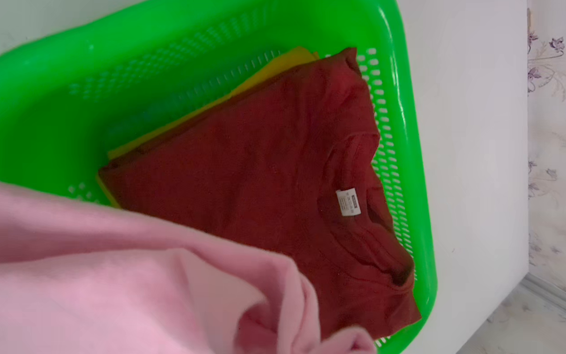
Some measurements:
(1) Does the spot at 45,313 lie farther from the camera than the basket at 32,97? Write 1 for yes and 0 for no.
Solution: 0
(2) Report the depth difference of the spot at 548,17 with respect to the spot at 290,74.
Solution: 15.1 cm
(3) Between the spot at 437,189 and the spot at 117,138, what's closest to the camera?
Solution: the spot at 117,138
(4) What's the depth of the spot at 397,17 in this frame?
Solution: 20.6 cm
(5) Tell me the distance from the viewpoint to the spot at 491,82.
Solution: 39.8 cm
